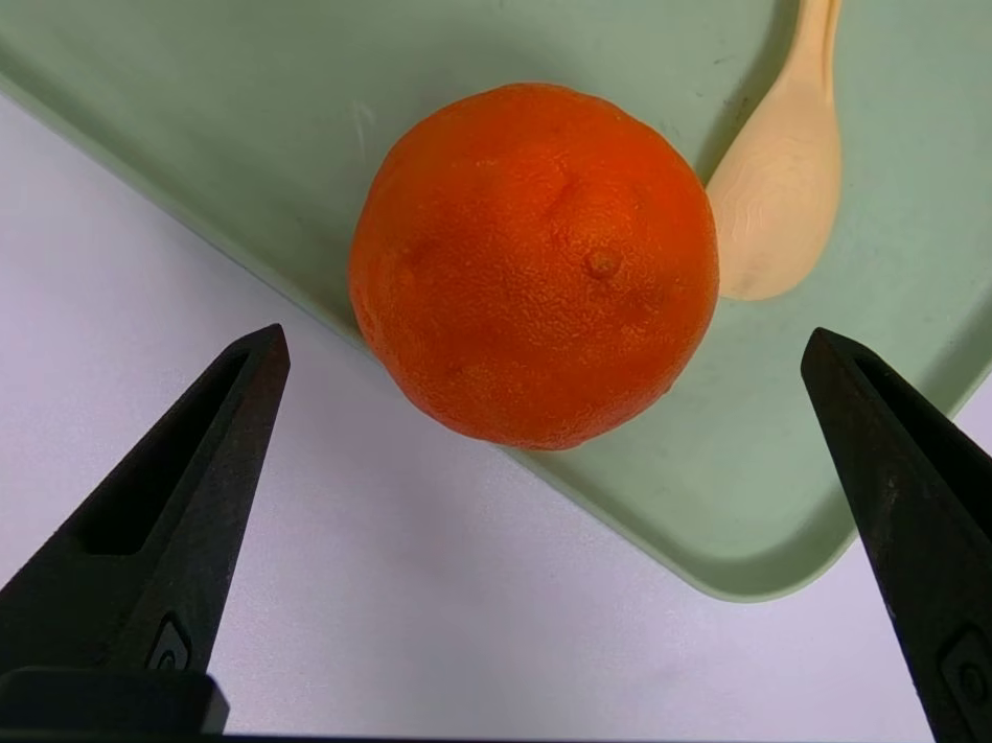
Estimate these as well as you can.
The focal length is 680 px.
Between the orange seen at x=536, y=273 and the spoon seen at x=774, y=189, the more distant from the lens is the spoon.
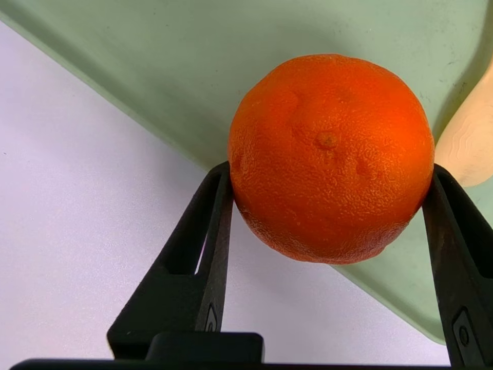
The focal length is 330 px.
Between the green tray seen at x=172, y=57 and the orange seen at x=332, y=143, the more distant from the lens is the green tray.
